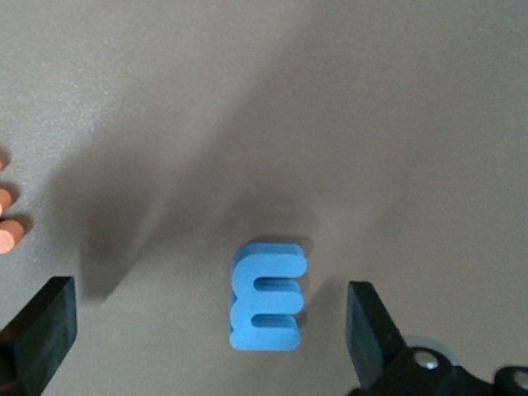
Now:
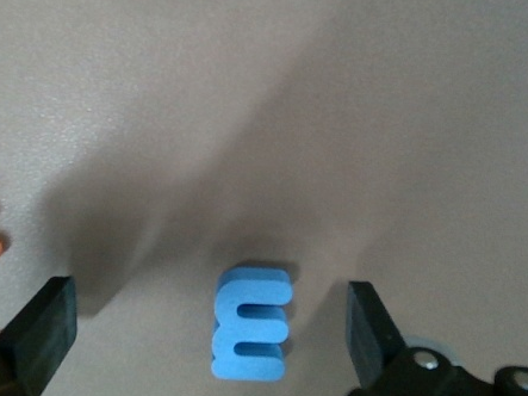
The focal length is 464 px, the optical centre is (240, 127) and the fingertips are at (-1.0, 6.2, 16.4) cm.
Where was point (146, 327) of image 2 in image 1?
[164, 303]
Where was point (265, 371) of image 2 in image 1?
[281, 341]
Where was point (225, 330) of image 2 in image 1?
[243, 303]
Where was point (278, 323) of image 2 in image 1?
[293, 295]
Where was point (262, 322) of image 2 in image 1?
[278, 294]
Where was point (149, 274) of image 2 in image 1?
[166, 251]
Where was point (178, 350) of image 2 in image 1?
[196, 323]
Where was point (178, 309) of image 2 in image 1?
[196, 284]
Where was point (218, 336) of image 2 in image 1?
[236, 309]
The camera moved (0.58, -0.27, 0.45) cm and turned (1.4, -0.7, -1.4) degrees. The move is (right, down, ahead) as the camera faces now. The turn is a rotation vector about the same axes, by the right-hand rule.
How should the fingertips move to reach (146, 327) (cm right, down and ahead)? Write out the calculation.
Same point in image 1: (164, 303)
Lens distortion: small
With the camera's turn undone = (164, 303) rotated by (-1.4, 0.7, 1.4) degrees = (165, 314)
Shift in x = 165 - 146 = 19 px
Pixels from centre = 165 - 240 = -75 px
Depth = (focal length · move right - pixels from centre · move ahead) / shift = (464 · 0.58 - (-75) · 0.45) / 19 = (269.12 - (-33.75)) / 19 = 302.87 / 19 = 15.9 cm
Right of the camera = (x - centre x) · depth / focal length = (146 - 240) · 15.9 / 464 = -3.2 cm
Down from the camera = (y - centre y) · depth / focal length = (327 - 127) · 15.9 / 464 = 6.9 cm
Offset = (right, down, depth) - fingertips = (-3.2, 6.9, 15.9) - (-1.0, 6.2, 16.4) = (-2.2, 0.7, -0.5) cm
Between the fingers? maybe
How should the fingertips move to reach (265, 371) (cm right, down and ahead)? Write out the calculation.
Same point in image 1: (281, 341)
Lens distortion: small
With the camera's turn undone = (281, 341) rotated by (-1.4, 0.7, 1.4) degrees = (282, 356)
Shift in x = 282 - 265 = 17 px
Pixels from centre = 282 - 240 = 42 px
Depth = (focal length · move right - pixels from centre · move ahead) / shift = (464 · 0.58 - 42 · 0.45) / 17 = (269.12 - 18.9) / 17 = 250.22 / 17 = 14.7 cm
Right of the camera = (x - centre x) · depth / focal length = (265 - 240) · 14.7 / 464 = 0.8 cm
Down from the camera = (y - centre y) · depth / focal length = (371 - 127) · 14.7 / 464 = 7.7 cm
Offset = (right, down, depth) - fingertips = (0.8, 7.7, 14.7) - (-1.0, 6.2, 16.4) = (1.8, 1.5, -1.7) cm
Between the fingers? maybe
